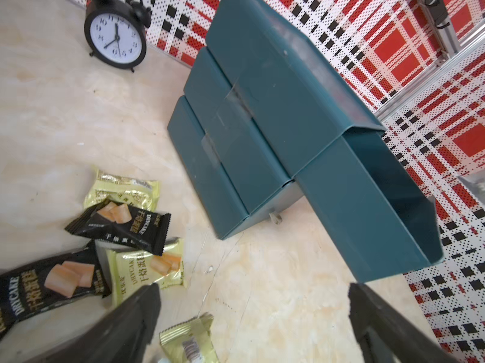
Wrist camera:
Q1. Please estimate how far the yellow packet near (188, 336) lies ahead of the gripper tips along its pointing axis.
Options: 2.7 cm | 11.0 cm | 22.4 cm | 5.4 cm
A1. 5.4 cm

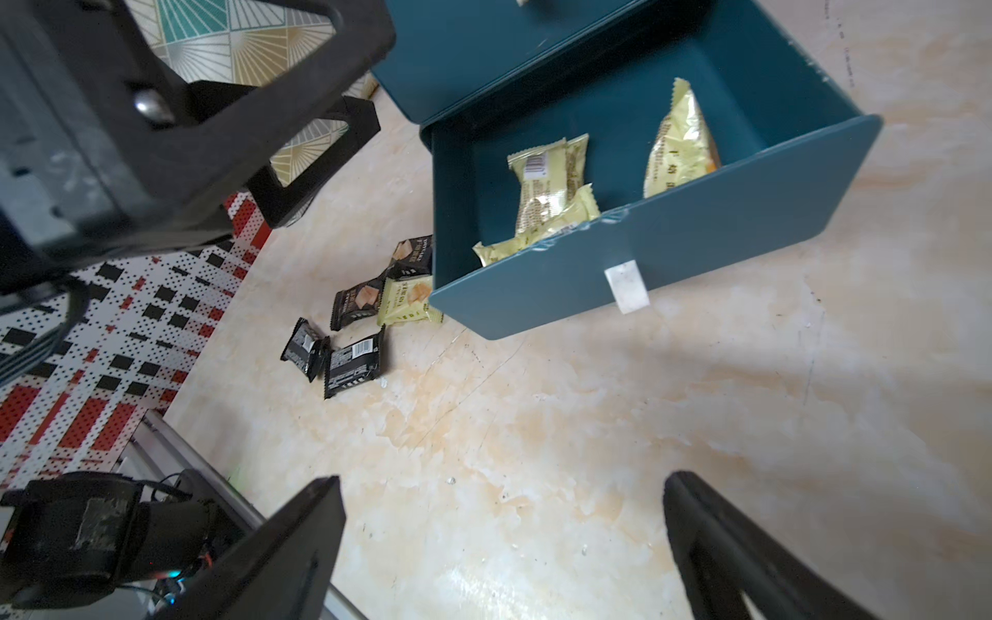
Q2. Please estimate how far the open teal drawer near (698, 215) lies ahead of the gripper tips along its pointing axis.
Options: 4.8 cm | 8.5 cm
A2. 8.5 cm

